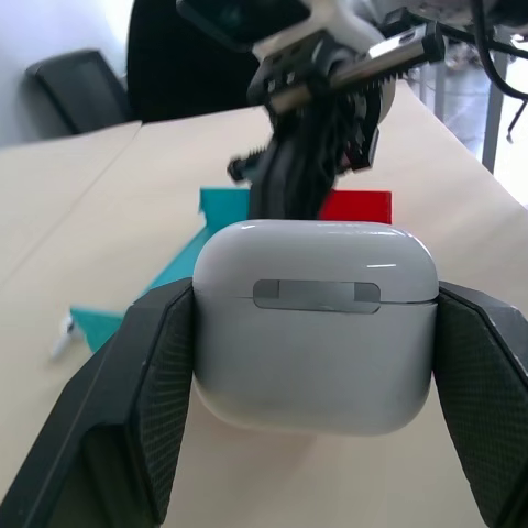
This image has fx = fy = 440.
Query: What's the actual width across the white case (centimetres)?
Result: 4.9 cm
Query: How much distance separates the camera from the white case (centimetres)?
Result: 8.7 cm
